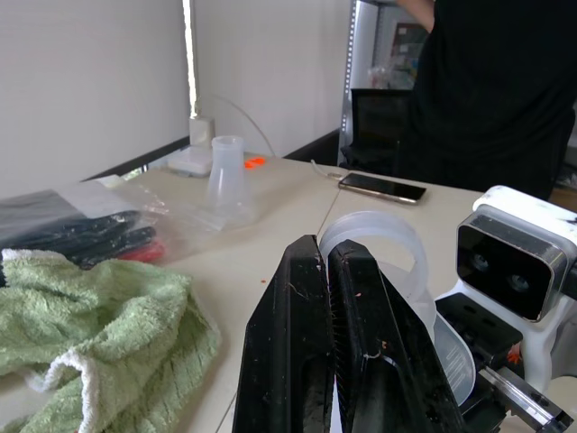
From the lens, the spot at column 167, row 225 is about 47.6 cm away.
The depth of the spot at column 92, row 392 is 23.6 cm.
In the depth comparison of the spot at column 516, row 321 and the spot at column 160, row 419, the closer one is the spot at column 516, row 321.
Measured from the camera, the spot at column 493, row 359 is 16.0 cm away.
